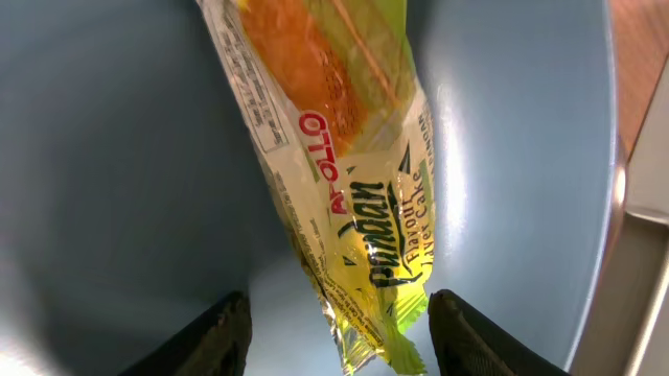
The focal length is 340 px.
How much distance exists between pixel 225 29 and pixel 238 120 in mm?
23

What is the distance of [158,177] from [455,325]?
0.079 m

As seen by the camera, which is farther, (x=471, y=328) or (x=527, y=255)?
(x=527, y=255)

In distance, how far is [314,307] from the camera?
110 mm

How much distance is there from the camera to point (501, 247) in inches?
4.44

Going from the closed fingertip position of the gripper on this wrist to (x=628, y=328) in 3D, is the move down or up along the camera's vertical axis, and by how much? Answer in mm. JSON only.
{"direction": "down", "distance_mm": 50}

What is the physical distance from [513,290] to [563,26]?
7.9cm

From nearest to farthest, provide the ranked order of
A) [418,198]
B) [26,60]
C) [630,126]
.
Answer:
[26,60]
[418,198]
[630,126]

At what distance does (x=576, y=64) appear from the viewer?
0.086 meters

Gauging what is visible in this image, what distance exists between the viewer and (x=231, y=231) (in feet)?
0.306

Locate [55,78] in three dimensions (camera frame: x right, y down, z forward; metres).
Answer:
(-0.059, -0.023, 0.070)

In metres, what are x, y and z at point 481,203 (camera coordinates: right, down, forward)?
(0.048, 0.005, 0.113)

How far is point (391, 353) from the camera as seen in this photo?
4.07 inches

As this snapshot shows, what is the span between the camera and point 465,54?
0.312 feet

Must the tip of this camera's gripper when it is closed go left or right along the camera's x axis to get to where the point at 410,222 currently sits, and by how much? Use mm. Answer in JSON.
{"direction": "right", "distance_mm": 22}

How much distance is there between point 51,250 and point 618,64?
0.264 meters

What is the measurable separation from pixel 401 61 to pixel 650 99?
0.242 metres

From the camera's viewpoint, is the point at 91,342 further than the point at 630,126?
No

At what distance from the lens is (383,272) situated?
10.1 centimetres

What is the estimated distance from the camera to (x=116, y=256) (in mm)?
81

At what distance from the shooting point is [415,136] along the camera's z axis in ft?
0.293

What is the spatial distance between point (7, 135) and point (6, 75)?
0.038ft

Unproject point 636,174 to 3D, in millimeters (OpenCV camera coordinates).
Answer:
(196, -9, 220)

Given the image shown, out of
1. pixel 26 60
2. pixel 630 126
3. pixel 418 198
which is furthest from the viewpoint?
pixel 630 126

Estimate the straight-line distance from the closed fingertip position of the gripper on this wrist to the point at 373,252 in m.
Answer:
0.019

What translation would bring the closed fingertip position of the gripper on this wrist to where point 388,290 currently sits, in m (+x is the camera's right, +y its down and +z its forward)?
(0.017, -0.002, 0.009)

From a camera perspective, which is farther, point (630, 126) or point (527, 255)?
point (630, 126)
